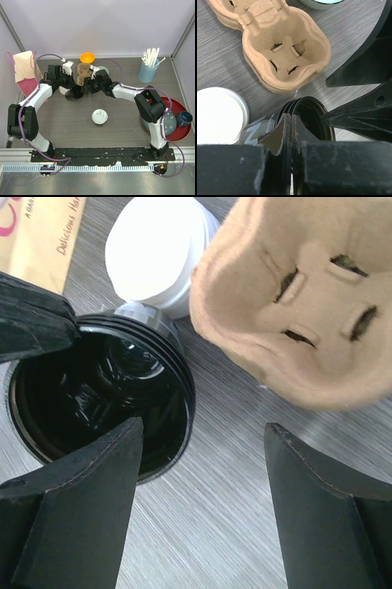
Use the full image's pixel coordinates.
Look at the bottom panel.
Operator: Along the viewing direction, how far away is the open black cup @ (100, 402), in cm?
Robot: around 17.8 cm
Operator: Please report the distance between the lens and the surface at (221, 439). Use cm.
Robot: around 22.8 cm
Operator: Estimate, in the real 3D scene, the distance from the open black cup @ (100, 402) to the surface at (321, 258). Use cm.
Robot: around 14.3 cm
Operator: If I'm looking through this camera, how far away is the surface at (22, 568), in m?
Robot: around 0.061 m
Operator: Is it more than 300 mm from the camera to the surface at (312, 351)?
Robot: nope
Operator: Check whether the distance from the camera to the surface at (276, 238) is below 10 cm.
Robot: nope
